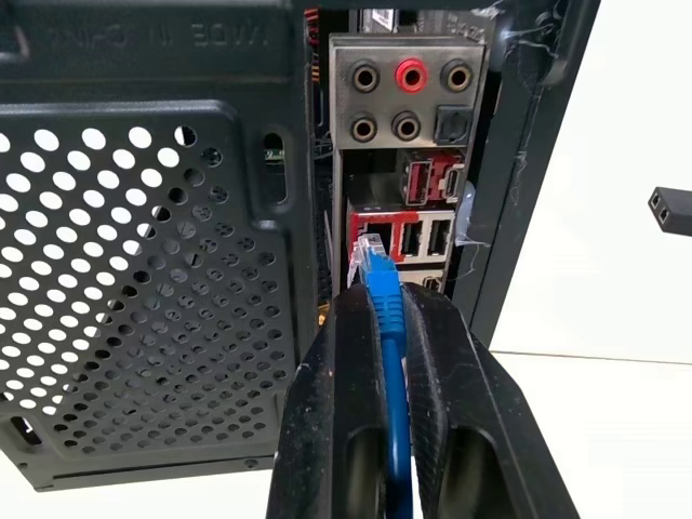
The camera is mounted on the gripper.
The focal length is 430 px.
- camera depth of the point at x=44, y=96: 0.089 metres
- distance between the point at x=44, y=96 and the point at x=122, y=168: 0.020 metres
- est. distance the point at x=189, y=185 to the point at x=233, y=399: 0.090 metres
